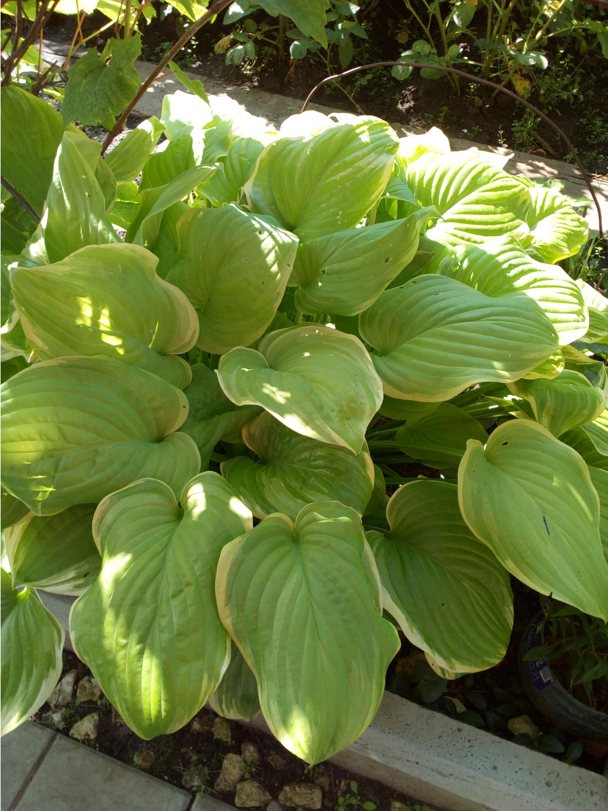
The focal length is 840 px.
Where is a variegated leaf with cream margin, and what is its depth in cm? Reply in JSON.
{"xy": [157, 601], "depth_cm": 80.6}
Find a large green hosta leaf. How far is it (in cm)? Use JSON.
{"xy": [308, 625], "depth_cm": 81.1}
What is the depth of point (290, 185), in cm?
108.0
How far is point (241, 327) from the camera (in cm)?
100.1
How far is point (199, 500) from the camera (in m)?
0.859
